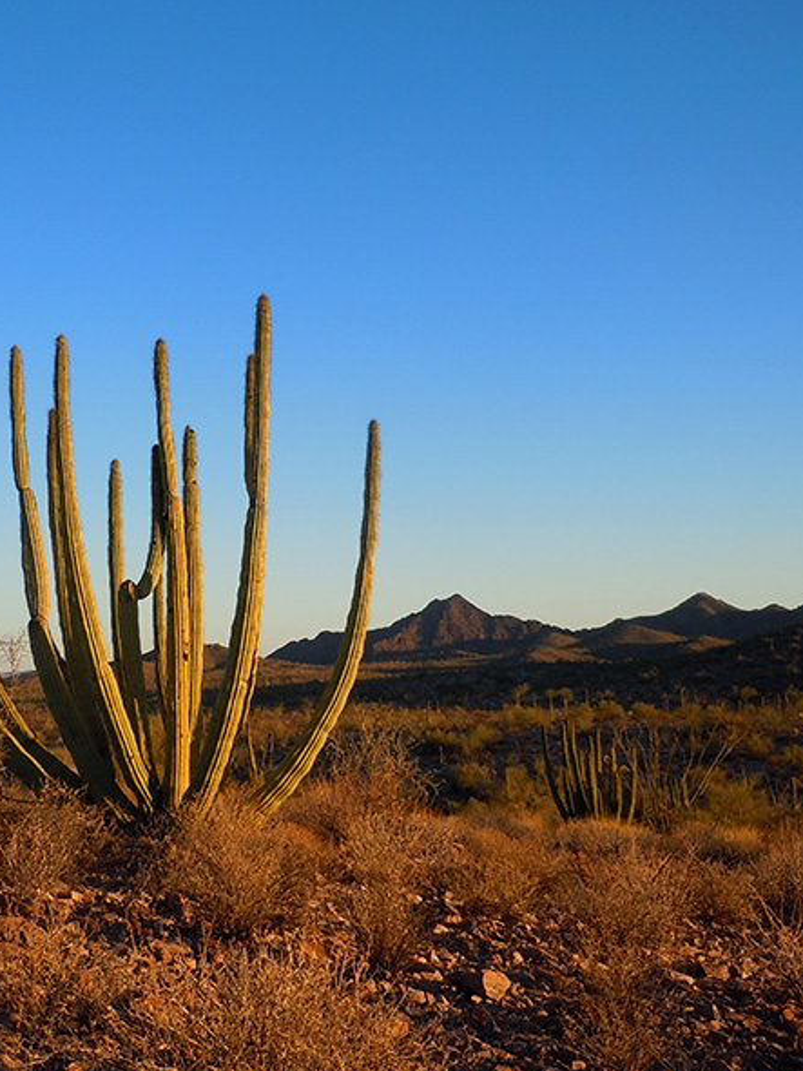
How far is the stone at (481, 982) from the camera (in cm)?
598.8
